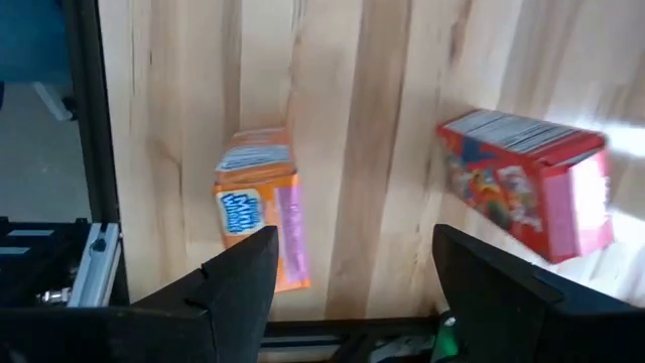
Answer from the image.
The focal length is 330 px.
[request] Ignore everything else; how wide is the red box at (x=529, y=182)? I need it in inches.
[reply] 3.2
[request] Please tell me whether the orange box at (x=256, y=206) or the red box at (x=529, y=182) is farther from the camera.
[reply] red box
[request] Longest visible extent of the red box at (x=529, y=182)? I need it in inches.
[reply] 4.8
